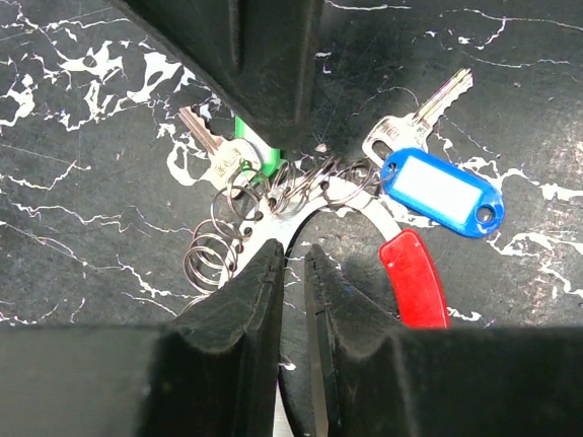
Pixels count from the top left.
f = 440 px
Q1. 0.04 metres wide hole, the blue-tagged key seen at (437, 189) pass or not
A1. yep

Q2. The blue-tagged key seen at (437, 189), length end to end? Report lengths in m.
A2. 0.049

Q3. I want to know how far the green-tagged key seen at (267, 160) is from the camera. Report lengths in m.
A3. 0.193

